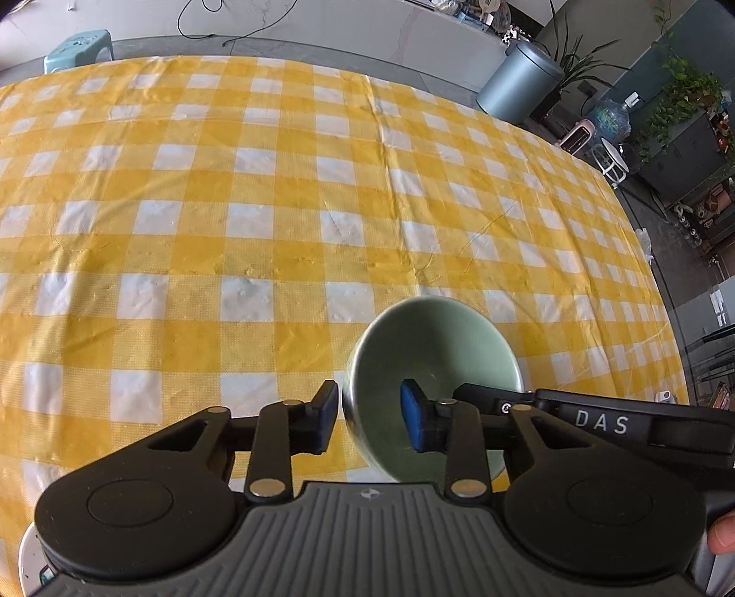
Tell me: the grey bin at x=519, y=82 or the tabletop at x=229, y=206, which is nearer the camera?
The tabletop
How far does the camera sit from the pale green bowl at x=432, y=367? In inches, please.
Approximately 7.3 inches
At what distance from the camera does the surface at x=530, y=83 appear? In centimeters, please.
Approximately 109.6 centimeters
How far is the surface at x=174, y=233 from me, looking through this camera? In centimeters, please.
Approximately 18.5 centimeters
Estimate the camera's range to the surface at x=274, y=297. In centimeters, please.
Approximately 19.5 centimeters
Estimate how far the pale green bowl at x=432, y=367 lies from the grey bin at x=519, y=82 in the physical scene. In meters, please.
Approximately 1.480 meters
